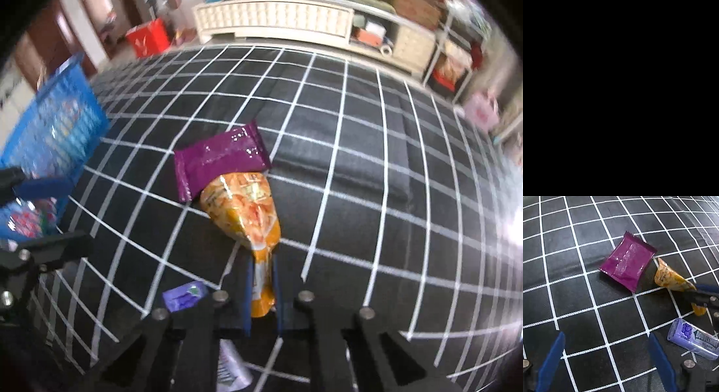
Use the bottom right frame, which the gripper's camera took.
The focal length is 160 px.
The straight-line distance between the gridded mat near (x=578, y=205) and the gum pack near (x=694, y=339) is 28.2 centimeters.
Weighing the gum pack near (x=694, y=339) against the spot at (x=653, y=271) for camera distance, the nearer is the gum pack near (x=694, y=339).
Judging by eye, the gridded mat near (x=578, y=205) is 24.2 centimeters from the camera.
